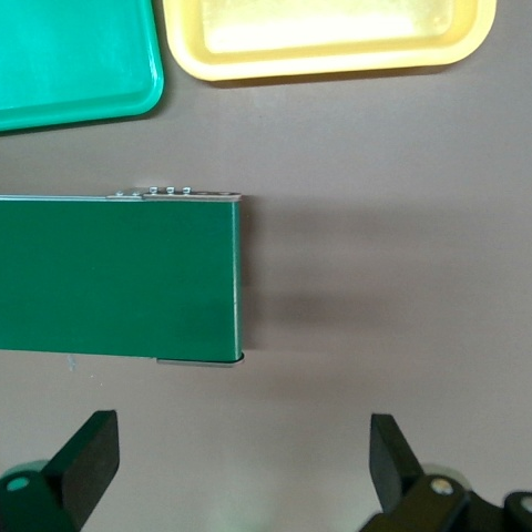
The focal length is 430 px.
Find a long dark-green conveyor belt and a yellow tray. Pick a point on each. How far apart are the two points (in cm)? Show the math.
Long dark-green conveyor belt: pixel (74, 277), depth ≈ 38.7 cm
Yellow tray: pixel (329, 34), depth ≈ 36.9 cm
Gap across the image ≈ 31.1 cm
Depth gap = 38.7 - 36.9 = 1.8 cm
Total distance = sqrt(gap across the image^2 + depth gap^2) = sqrt(31.1^2 + 1.8^2) = 31.2 cm
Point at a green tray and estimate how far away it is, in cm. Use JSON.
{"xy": [31, 55], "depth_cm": 39.9}
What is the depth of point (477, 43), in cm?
33.9
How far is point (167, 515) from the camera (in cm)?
55.7
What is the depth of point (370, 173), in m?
0.402
